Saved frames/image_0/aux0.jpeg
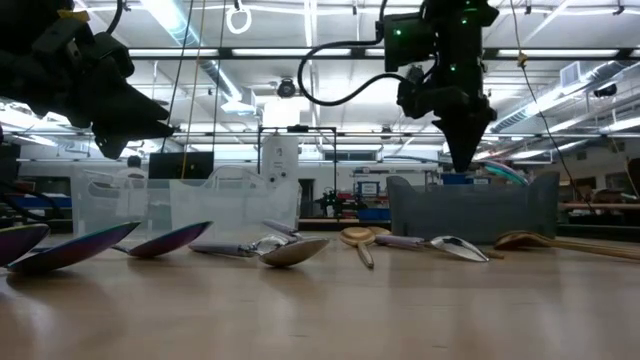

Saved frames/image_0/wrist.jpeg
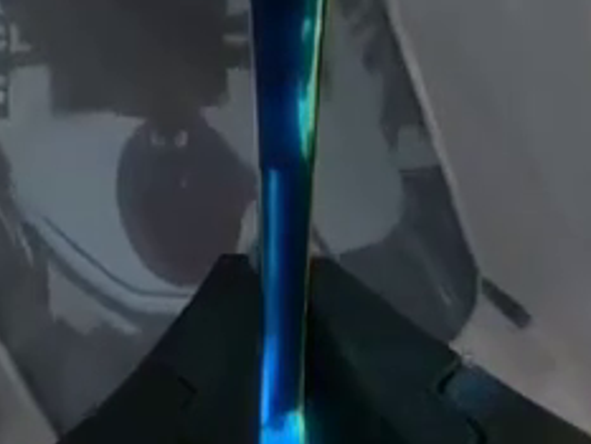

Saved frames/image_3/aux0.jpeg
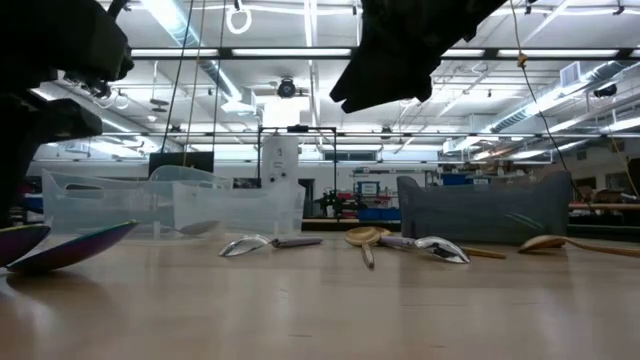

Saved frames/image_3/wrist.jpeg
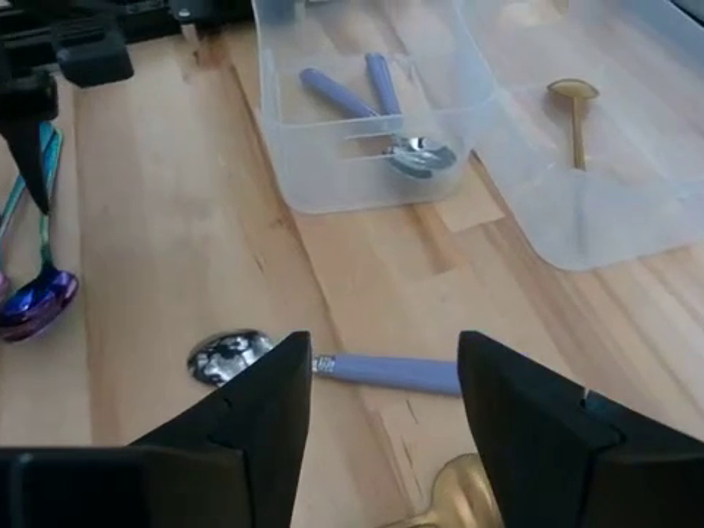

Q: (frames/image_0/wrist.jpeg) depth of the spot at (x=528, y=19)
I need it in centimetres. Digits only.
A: 21.4
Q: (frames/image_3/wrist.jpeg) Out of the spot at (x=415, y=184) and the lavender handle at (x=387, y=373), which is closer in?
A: lavender handle at (x=387, y=373)
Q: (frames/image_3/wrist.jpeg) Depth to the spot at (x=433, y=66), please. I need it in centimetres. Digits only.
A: 42.3
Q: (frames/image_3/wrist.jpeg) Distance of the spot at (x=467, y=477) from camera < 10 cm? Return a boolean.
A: False
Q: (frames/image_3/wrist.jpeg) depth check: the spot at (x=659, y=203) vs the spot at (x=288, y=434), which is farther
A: spot at (x=659, y=203)
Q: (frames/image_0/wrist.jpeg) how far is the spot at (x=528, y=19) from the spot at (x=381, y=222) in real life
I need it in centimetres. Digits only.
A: 6.5
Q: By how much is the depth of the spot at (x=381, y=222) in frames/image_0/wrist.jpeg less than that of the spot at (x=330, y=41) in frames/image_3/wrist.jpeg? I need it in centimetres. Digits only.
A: 22.3
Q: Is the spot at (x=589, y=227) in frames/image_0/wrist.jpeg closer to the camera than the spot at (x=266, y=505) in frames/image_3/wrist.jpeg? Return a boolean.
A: False
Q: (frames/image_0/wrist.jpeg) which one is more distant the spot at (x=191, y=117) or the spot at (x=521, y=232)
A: spot at (x=521, y=232)
